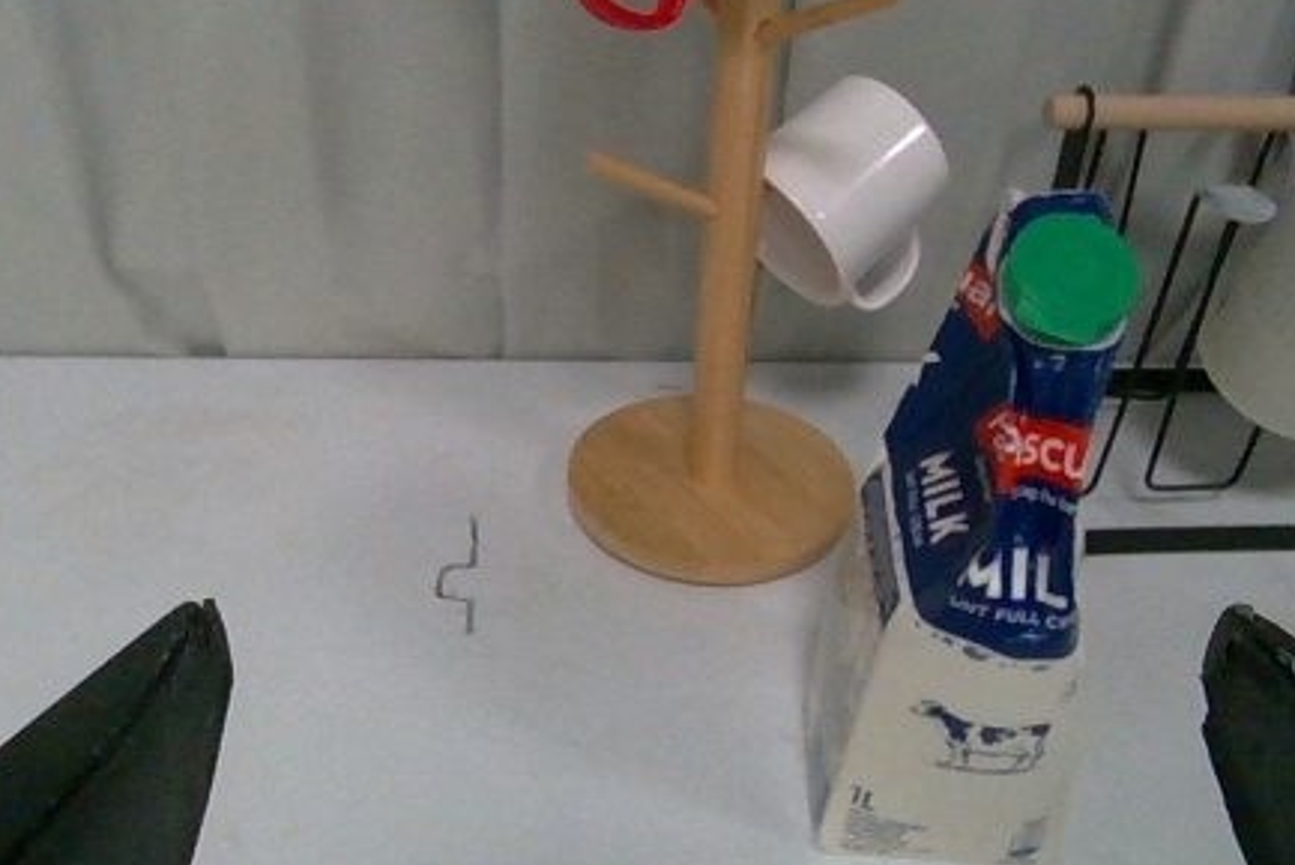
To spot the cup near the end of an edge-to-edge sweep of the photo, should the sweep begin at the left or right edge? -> left
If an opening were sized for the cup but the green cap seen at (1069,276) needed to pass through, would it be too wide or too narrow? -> too wide
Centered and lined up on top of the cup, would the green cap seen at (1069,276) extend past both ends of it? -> no
